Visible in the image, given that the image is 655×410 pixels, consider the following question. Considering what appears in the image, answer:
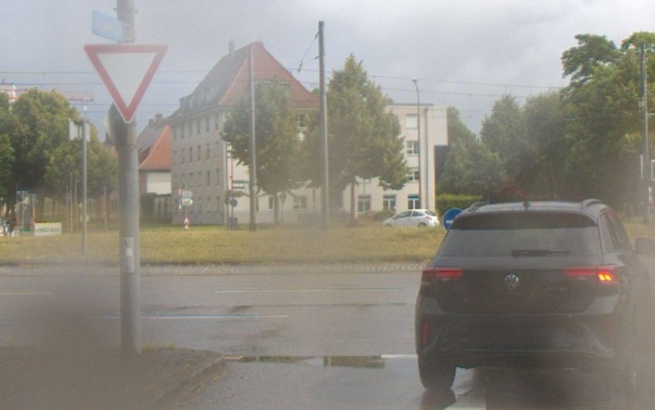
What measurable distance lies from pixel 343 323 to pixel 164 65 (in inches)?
138

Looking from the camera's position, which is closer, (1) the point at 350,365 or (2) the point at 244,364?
(1) the point at 350,365

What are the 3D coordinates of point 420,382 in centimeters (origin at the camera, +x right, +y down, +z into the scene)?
(74, 134, 985)

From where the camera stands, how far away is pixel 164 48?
12.1m

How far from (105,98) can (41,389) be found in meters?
3.48

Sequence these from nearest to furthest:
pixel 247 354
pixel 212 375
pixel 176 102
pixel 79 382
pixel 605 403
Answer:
1. pixel 605 403
2. pixel 79 382
3. pixel 212 375
4. pixel 176 102
5. pixel 247 354

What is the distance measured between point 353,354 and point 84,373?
249 centimetres

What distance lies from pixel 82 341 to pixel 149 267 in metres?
15.8

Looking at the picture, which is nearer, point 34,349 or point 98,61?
point 98,61

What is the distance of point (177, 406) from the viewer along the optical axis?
972 centimetres

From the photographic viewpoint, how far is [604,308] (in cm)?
946

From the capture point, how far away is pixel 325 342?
976 centimetres

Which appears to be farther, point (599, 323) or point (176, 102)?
point (176, 102)

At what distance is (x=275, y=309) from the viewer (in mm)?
17992

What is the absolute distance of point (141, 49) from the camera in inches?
472

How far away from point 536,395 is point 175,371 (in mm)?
3245

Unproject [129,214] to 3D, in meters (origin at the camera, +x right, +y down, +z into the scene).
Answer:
(-10.55, 0.48, 65.91)

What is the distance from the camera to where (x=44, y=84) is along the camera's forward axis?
481 inches

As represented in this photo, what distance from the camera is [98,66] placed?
11.9 metres

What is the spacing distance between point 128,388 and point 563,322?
342 cm

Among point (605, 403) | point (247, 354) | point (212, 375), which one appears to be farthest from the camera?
point (247, 354)

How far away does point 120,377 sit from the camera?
10705 mm

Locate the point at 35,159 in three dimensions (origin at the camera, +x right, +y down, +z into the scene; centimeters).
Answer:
(-279, -42, 1183)
